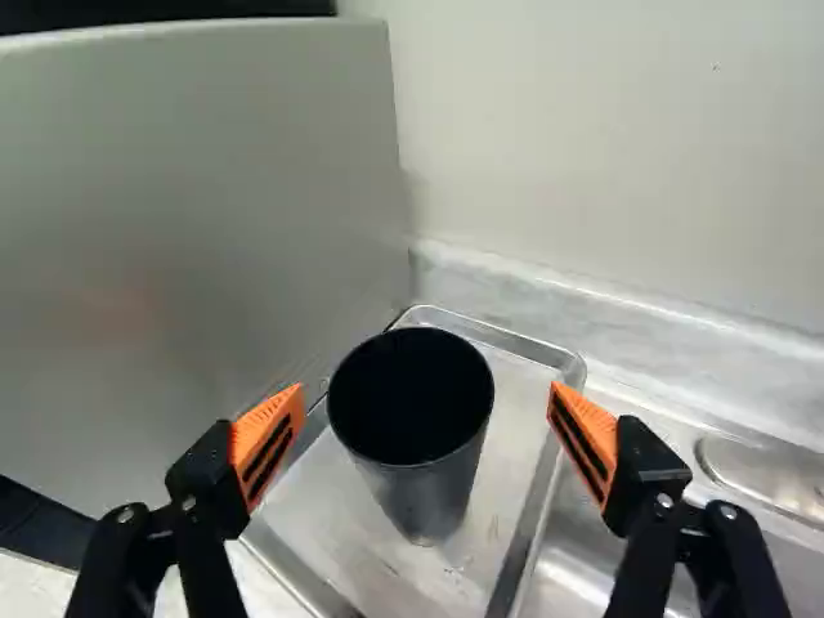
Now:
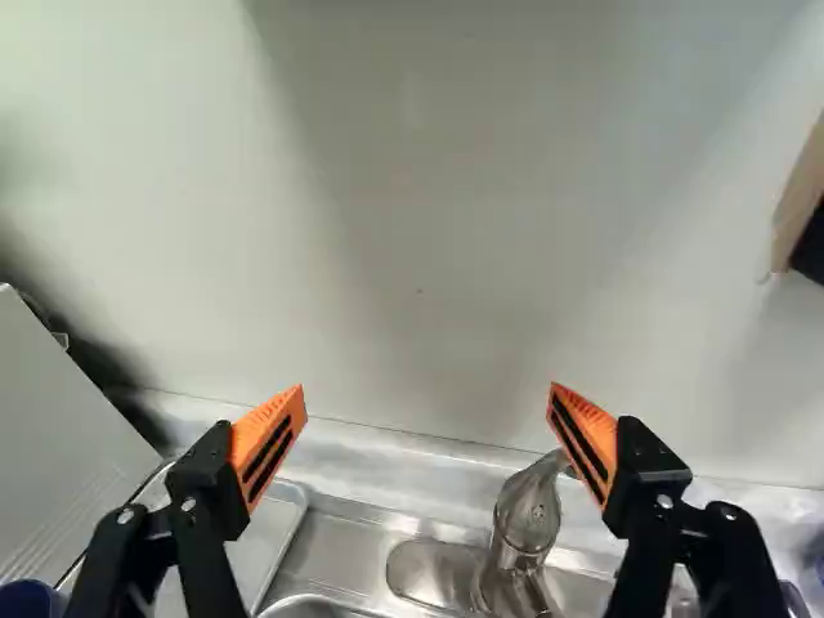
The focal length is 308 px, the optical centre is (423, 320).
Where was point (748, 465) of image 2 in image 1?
out of view
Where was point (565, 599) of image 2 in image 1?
out of view
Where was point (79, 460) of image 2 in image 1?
[376, 264]
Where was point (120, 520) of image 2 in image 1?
on the gripper
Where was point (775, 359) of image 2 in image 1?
out of view
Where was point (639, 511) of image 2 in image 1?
on the gripper
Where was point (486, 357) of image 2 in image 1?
out of view
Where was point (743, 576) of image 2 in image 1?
on the gripper
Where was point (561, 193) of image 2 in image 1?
out of view
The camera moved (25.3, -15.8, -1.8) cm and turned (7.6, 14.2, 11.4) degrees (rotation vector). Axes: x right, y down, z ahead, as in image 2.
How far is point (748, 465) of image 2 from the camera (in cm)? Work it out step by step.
In image 1: out of view, so can't triangulate
Estimated depth ≈ 30.4 cm
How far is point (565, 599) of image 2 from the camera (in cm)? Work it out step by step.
In image 1: out of view, so can't triangulate
Estimated depth ≈ 31.5 cm
